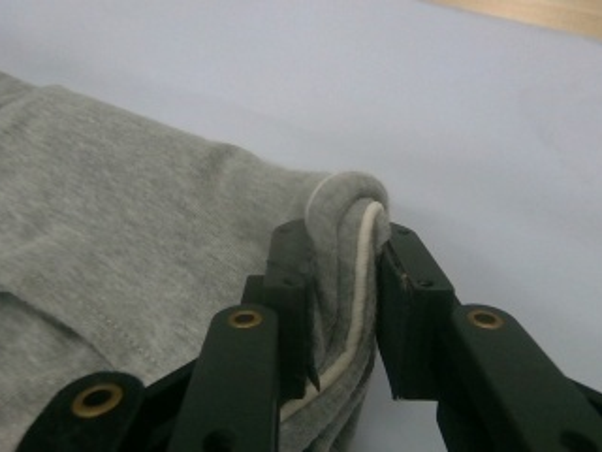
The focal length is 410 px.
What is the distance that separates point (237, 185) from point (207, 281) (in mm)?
43

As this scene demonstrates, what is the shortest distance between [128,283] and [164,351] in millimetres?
29

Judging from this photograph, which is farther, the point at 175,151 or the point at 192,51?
the point at 192,51

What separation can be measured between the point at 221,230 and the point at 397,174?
75 mm

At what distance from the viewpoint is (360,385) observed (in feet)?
0.307

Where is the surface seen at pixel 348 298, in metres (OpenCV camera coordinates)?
(0.011, 0.017, 0.093)

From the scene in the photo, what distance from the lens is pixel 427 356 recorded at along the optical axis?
0.078 metres

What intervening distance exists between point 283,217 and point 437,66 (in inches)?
4.82

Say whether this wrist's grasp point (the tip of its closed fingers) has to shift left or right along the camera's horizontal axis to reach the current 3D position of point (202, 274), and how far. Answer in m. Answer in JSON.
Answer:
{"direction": "left", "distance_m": 0.039}

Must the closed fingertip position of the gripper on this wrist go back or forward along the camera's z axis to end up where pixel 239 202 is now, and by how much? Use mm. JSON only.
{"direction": "forward", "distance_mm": 31}

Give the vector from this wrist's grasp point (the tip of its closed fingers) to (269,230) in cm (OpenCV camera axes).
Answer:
(-1.9, -0.7, 1.9)

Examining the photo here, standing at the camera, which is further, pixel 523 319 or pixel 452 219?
pixel 452 219

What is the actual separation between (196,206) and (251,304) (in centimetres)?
7.8

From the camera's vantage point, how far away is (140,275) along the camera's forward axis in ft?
0.397

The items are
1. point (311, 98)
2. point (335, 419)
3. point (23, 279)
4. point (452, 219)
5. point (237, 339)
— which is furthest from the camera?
point (311, 98)

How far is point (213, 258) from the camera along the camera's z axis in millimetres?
126

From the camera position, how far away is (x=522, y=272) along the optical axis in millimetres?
140

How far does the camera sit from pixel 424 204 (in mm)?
156

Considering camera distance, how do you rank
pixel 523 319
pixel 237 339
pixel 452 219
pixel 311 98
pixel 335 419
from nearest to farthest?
pixel 237 339
pixel 335 419
pixel 523 319
pixel 452 219
pixel 311 98

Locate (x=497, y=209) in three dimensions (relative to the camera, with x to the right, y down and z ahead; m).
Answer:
(0.074, -0.006, 0.154)

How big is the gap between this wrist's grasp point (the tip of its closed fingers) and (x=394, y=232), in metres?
0.018

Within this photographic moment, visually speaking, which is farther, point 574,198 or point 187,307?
point 574,198

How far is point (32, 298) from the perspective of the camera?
0.349 feet

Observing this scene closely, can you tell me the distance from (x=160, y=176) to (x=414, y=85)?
122 mm

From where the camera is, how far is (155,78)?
0.203m

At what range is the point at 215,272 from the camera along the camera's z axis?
122mm

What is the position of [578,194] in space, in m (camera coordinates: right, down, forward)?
(0.106, -0.012, 0.155)
